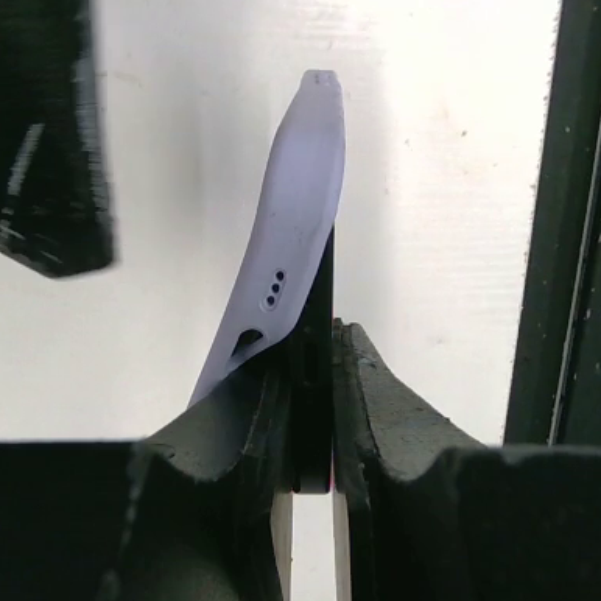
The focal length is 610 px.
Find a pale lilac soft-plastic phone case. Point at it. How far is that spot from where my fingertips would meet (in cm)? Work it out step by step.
Where the fingertips would meet: at (320, 337), depth ≈ 14.9 cm
Pale lilac soft-plastic phone case: at (304, 178), depth ≈ 9.9 cm
Ahead = object depth - fingertip depth = 9.9 - 14.9 = -5.0 cm
Right of the fingertips ≈ -0.3 cm
Down from the fingertips ≈ -3.2 cm
Total distance = √(ahead² + right² + down²) = √((-5.0)² + (-0.3)² + (-3.2)²) = 5.9 cm
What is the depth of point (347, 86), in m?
0.302
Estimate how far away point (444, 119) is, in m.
0.306
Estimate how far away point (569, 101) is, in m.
0.307
